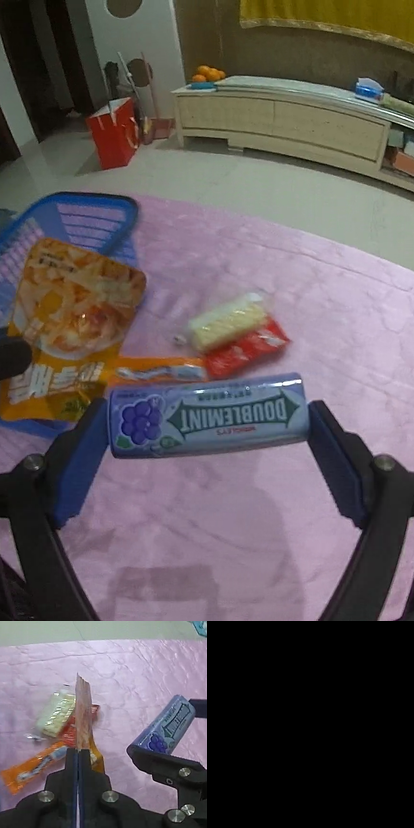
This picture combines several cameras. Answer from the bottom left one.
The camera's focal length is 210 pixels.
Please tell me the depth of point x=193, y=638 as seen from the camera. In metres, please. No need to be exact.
1.38 metres
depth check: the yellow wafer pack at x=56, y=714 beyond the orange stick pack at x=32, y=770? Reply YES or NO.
YES
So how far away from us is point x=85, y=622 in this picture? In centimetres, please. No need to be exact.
120 centimetres
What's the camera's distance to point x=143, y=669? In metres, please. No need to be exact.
0.43 metres
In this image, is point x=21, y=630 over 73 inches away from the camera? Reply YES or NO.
NO
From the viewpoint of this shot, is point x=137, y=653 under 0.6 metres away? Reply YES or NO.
YES
